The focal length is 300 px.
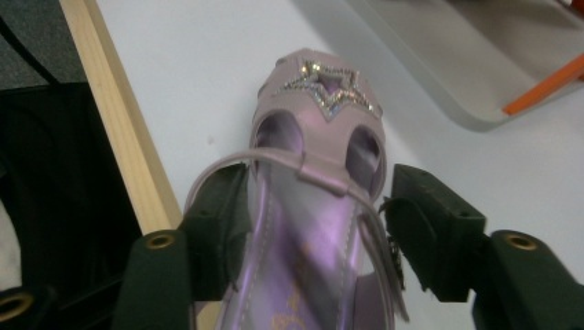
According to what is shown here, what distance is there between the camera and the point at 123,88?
17.7cm

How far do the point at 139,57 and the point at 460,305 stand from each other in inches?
9.11

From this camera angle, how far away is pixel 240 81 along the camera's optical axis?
19.4cm

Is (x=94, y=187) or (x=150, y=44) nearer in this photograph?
(x=150, y=44)

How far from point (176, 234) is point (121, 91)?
0.146m

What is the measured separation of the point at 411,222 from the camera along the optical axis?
0.087 m

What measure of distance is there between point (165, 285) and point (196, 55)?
6.96 inches

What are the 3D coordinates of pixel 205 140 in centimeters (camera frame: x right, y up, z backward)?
(-4.8, 1.3, -16.7)

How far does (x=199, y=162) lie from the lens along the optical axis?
0.159 m

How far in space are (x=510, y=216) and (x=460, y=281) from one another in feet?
0.479

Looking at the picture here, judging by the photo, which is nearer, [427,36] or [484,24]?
[427,36]

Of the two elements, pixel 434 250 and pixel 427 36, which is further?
pixel 427 36

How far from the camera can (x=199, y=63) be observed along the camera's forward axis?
0.637 feet

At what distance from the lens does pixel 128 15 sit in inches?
8.00

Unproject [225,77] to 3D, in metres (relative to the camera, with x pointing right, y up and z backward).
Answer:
(-0.043, 0.056, -0.193)

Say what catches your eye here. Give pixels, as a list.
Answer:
- purple sandal (314, 172)

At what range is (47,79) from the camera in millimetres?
415

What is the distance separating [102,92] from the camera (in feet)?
0.589
